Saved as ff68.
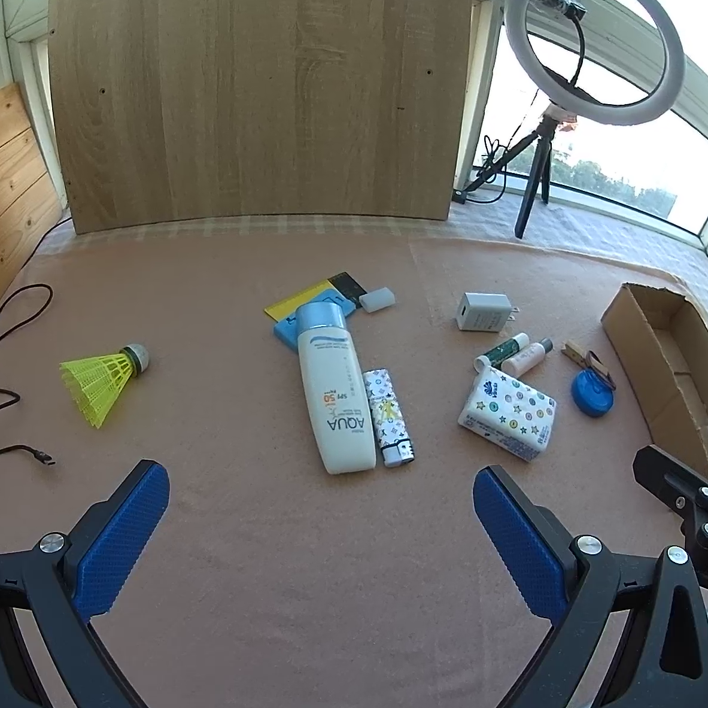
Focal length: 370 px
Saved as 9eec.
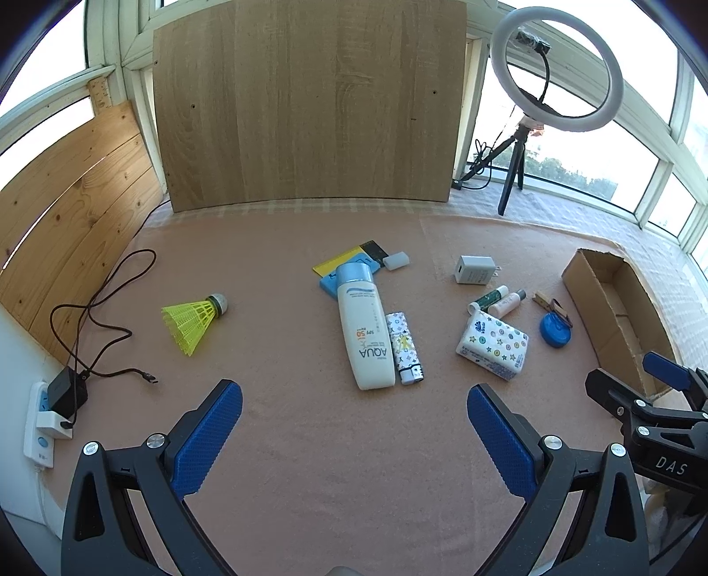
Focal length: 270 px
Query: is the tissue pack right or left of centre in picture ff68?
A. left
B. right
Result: B.
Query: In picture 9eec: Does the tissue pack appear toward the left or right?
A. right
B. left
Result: A.
